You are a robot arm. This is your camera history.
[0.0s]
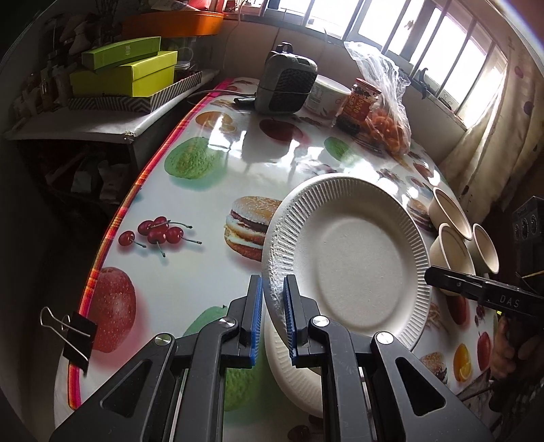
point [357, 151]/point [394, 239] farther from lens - point [357, 151]
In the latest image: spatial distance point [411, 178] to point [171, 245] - 51 centimetres
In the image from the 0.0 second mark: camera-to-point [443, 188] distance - 44 centimetres
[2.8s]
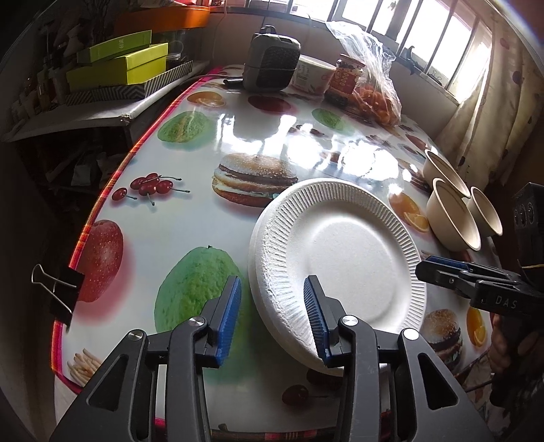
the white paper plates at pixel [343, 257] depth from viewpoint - 17 centimetres
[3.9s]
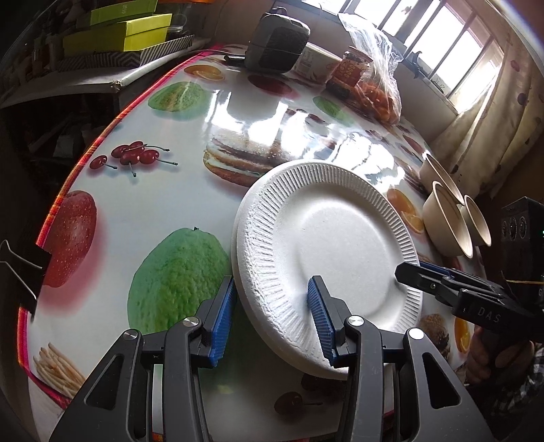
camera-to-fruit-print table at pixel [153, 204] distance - 14 centimetres
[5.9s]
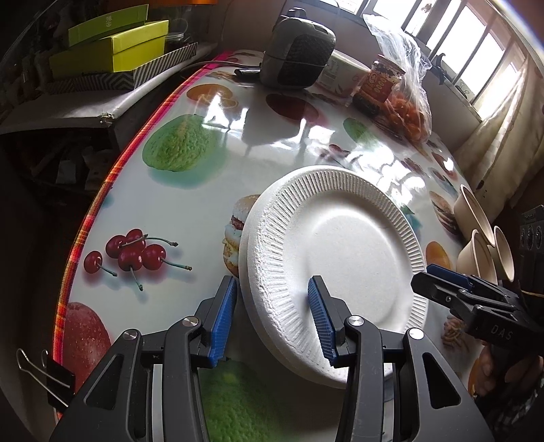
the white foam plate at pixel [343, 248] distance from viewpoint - 15 centimetres
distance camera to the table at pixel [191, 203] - 15 centimetres
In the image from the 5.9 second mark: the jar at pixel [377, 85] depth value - 29 centimetres
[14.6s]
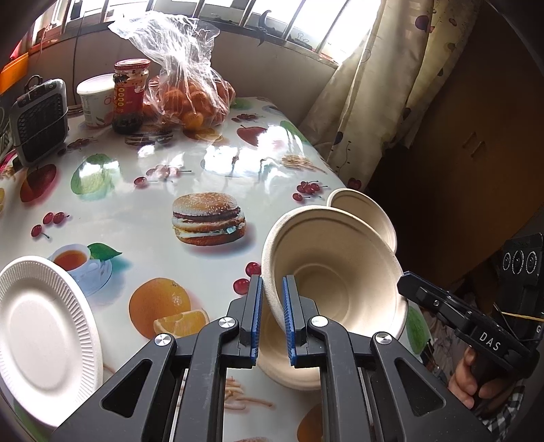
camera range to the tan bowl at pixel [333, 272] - 19 centimetres
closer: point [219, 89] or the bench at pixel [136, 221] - the bench at pixel [136, 221]
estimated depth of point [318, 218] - 18 centimetres
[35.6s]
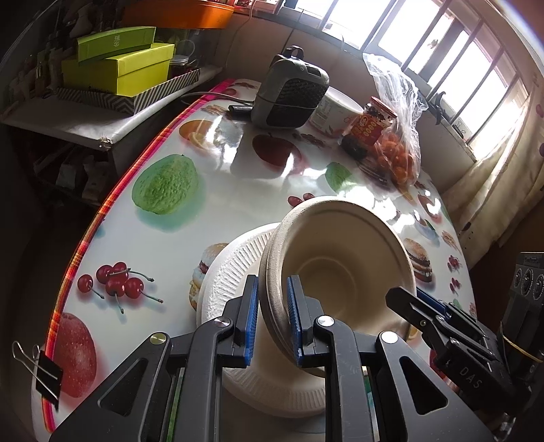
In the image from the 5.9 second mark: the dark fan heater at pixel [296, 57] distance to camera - 23 centimetres
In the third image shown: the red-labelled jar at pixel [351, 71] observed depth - 34 centimetres
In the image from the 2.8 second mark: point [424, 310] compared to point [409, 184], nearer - point [424, 310]
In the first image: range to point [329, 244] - 16 centimetres
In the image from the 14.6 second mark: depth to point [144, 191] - 24 centimetres
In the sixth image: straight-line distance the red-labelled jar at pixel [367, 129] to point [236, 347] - 42 centimetres
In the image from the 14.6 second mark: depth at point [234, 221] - 27 centimetres
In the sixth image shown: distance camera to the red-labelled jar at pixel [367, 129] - 35 centimetres
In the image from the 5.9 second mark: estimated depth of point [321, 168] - 16 centimetres
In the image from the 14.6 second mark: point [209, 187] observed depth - 28 centimetres
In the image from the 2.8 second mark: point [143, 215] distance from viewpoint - 17 centimetres
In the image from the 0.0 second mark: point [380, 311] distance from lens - 14 centimetres
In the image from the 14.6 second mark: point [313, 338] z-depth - 7 centimetres
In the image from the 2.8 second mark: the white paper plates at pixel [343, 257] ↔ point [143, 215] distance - 18 centimetres
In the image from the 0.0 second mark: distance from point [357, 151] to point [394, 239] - 28 centimetres
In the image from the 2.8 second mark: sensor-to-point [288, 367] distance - 12 centimetres
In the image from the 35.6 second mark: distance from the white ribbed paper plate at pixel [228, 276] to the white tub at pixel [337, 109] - 38 centimetres
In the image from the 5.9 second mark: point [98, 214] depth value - 13 centimetres
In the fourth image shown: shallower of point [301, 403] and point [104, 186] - point [301, 403]
